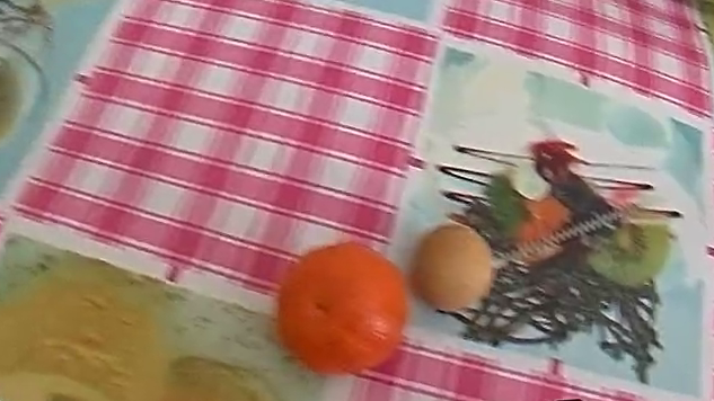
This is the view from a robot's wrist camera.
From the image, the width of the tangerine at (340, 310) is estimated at 4 centimetres.
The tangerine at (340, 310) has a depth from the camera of 18 centimetres.
